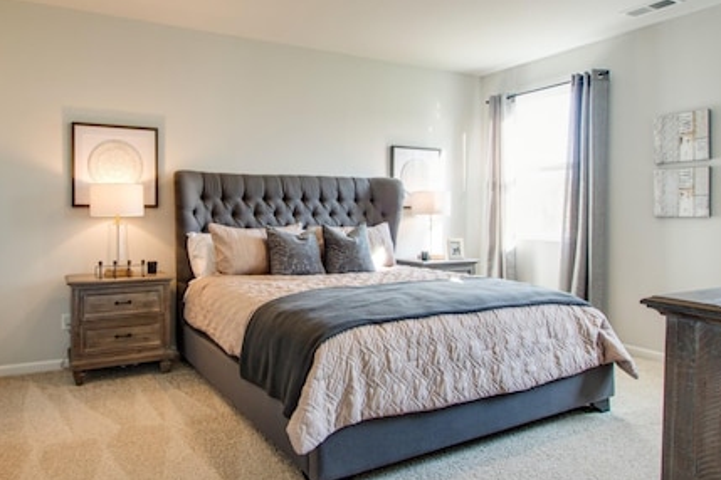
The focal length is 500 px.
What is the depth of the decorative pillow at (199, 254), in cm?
379.3
